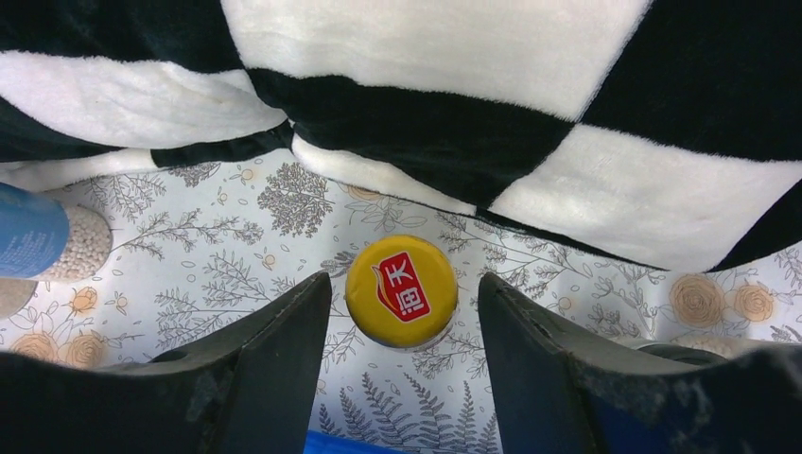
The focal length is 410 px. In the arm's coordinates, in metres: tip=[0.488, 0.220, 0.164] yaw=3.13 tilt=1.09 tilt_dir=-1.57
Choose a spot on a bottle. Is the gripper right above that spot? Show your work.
Bottle: pixel (402, 278)
Going straight down, the gripper lands at: (402, 281)
Offset right in the picture ~ 0.001 m
Offset up in the picture ~ -0.002 m
Picture right, in the arm's axes = (cos(yaw), sin(yaw)) = (cos(3.13), sin(3.13)) = (-1.000, 0.012)
Picture up, in the arm's axes = (-sin(yaw), cos(yaw)) = (-0.012, -1.000)
Move = offset right * picture right + offset up * picture up = 0.001 * (-1.000, 0.012) + (-0.002) * (-0.012, -1.000) = (-0.001, 0.002) m
New position = tip + move = (0.488, 0.220) + (-0.001, 0.002) = (0.487, 0.222) m
Length of the move = sqrt((-0.001)**2 + 0.002**2) = 0.002 m
Lined up (within 0.02 m)? 0.002 < 0.02, so yes
